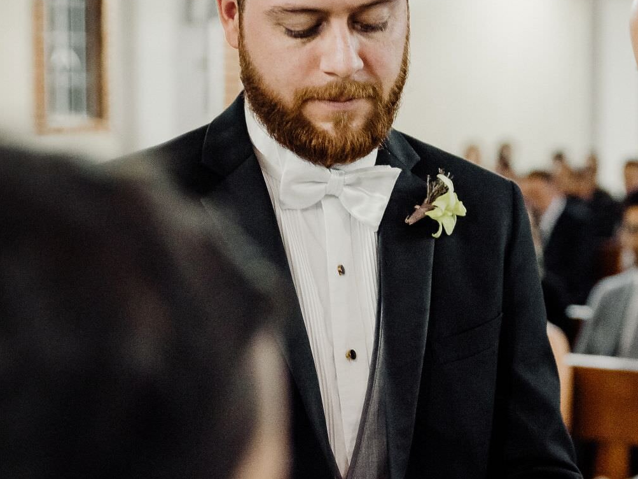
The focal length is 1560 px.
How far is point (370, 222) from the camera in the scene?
6.88ft

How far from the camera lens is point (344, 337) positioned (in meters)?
2.04

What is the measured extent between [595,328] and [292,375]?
5.62m

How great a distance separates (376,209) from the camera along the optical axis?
2100 millimetres

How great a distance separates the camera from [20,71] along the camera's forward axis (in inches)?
583

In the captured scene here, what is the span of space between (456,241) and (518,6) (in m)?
17.2

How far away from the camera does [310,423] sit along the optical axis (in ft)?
6.31

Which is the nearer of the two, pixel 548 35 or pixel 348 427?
pixel 348 427

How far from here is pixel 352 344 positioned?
2.04 meters

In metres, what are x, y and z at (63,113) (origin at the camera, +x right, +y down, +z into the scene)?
(-2.43, -1.19, 15.25)

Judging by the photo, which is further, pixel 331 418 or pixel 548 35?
pixel 548 35

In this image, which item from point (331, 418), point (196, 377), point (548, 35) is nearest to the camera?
point (196, 377)

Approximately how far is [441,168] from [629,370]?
3383mm

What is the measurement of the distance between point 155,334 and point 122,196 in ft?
0.24

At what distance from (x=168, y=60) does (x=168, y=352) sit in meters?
10.1

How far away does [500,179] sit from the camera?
2.18 meters

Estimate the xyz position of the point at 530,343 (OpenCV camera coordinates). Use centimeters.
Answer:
(29, 14, 216)

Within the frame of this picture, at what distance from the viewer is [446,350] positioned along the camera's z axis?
2.05m

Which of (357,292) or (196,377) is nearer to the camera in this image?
(196,377)

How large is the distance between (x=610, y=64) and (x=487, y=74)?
4689 mm

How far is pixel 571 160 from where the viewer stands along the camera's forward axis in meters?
18.2

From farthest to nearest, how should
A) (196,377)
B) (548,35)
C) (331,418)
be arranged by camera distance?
1. (548,35)
2. (331,418)
3. (196,377)

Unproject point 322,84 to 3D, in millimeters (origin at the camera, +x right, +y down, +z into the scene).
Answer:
(5, -200, 2035)
